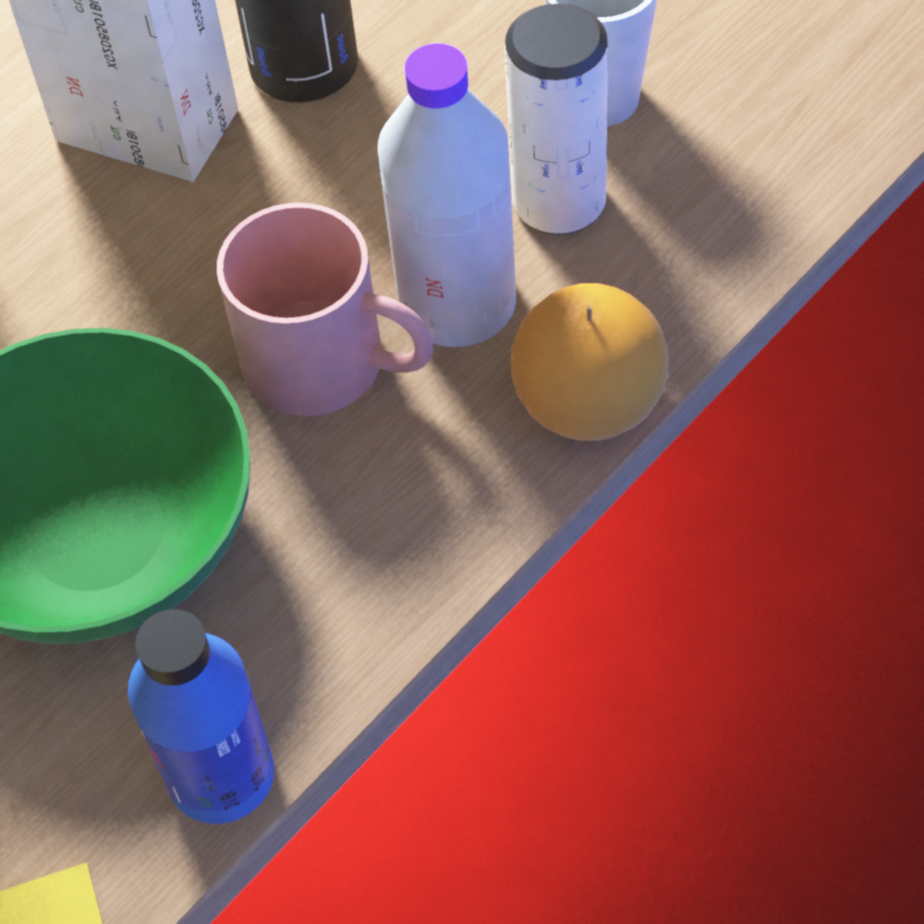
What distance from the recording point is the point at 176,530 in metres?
1.054

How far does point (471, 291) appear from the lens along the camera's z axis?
1074mm

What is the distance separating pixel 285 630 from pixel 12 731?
5.61 inches

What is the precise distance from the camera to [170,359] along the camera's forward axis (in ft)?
3.460

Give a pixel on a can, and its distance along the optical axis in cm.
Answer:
[557, 116], 106.3 cm

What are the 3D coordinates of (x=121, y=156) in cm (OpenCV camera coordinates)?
(-19.9, -17.8, 119.3)

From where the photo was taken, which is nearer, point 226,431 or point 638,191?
point 226,431

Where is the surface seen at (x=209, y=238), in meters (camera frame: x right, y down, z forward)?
(-0.144, -0.127, 1.162)

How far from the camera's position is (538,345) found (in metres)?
1.029

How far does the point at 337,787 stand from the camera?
3.296ft

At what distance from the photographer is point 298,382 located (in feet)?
3.499

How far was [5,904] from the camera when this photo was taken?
95.3 centimetres

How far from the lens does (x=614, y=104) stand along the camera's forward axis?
1.174 metres

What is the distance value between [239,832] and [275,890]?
73.2 centimetres

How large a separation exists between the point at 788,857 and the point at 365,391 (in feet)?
2.446

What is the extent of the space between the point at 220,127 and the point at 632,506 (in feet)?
2.491

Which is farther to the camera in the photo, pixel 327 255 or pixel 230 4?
pixel 230 4

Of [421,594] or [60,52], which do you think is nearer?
[421,594]
